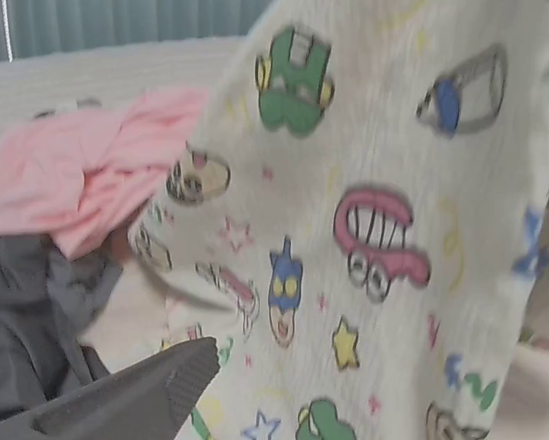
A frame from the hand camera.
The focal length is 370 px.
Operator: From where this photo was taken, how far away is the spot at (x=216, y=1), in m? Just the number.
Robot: 1.454
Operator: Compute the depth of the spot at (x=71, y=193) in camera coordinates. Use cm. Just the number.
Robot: 28.9
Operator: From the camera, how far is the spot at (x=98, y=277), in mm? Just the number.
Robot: 320
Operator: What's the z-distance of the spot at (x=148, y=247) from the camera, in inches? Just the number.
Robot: 11.3
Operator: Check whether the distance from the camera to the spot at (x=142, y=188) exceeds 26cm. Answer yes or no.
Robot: yes
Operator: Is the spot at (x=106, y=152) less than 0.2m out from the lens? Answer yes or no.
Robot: no
